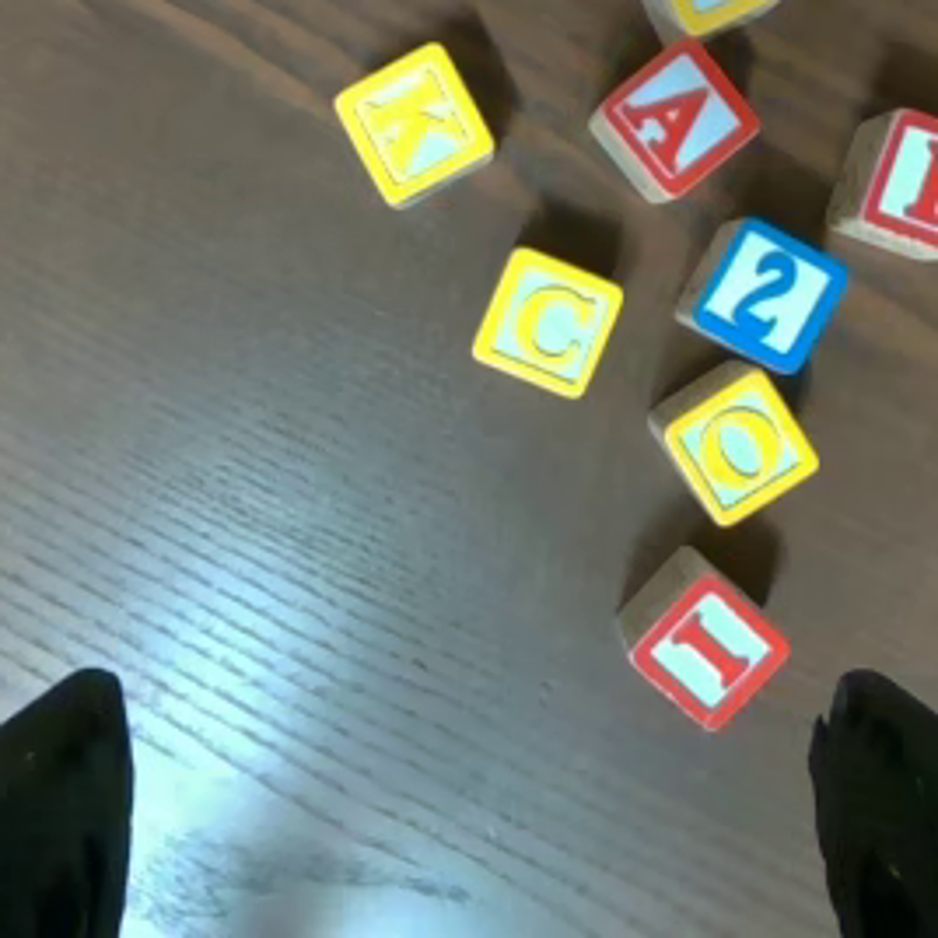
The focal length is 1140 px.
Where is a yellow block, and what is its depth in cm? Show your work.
Location: (411, 120)
Edge pixels: (385, 71), (444, 179)
Size in the image = sqrt((444 - 385)**2 + (179 - 71)**2) = 123 px
Actual size ~ 3.0 cm
Distance = focal length * actual size / size in the image = 1140 * 3.0 / 123 = 27.8 cm
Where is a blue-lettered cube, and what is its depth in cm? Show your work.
Location: (761, 295)
Edge pixels: (702, 263), (824, 324)
Size in the image = sqrt((824 - 702)**2 + (324 - 263)**2) = 136 px
Actual size ~ 3.3 cm
Distance = focal length * actual size / size in the image = 1140 * 3.3 / 136 = 27.7 cm
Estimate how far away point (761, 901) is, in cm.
31.9
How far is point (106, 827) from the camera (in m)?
0.093
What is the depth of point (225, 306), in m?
0.309
